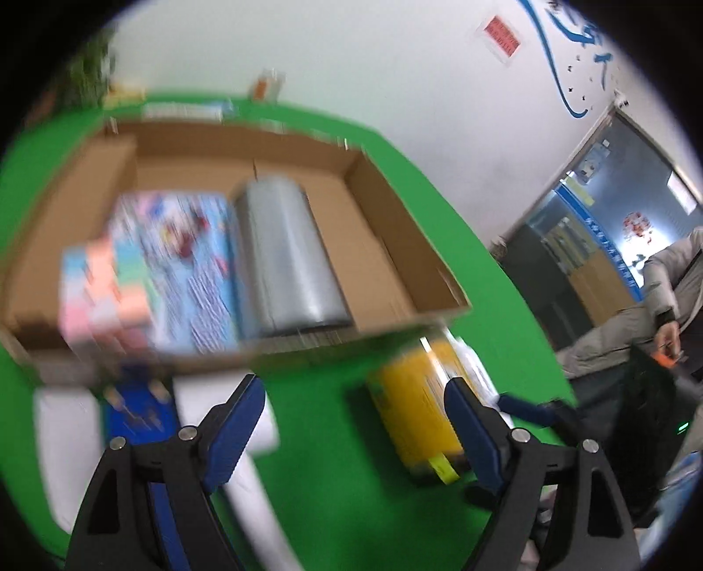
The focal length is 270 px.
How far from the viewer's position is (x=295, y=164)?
0.42 meters

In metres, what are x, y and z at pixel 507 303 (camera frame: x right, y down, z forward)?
(0.331, 0.000, 0.513)

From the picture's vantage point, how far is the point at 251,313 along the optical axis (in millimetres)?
179

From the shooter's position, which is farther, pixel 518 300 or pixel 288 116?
pixel 288 116

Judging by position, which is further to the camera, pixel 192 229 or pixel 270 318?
pixel 192 229

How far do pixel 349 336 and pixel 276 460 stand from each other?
110 millimetres

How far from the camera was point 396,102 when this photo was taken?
855 mm

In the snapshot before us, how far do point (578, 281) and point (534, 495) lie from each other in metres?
2.44

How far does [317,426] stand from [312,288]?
0.372ft

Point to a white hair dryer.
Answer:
[262,430]

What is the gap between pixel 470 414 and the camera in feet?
0.28

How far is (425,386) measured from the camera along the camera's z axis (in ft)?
0.64

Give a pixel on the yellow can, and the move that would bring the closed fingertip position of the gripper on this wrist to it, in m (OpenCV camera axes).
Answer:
(413,404), offset (0.047, 0.043, 0.063)

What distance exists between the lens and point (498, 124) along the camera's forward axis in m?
1.06

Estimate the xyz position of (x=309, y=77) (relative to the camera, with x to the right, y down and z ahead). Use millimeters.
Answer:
(-144, -757, 667)

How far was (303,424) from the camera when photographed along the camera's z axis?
20.0 cm

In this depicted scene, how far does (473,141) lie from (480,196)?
1.646 feet

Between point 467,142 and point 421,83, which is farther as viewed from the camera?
point 467,142

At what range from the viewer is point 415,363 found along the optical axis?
0.663ft
